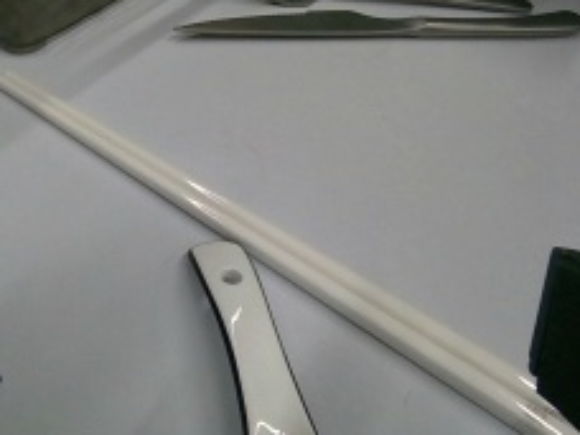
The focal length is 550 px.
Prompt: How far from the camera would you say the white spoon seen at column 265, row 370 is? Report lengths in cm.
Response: About 14.5 centimeters

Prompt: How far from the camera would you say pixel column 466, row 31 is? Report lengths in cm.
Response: About 30.2 centimeters

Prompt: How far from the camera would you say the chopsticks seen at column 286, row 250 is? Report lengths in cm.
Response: About 18.5 centimeters

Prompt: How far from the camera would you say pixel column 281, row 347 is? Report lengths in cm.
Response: About 15.3 centimeters

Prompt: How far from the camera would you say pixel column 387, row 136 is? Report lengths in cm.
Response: About 23.8 centimeters

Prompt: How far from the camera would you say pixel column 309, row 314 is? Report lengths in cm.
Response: About 17.2 centimeters

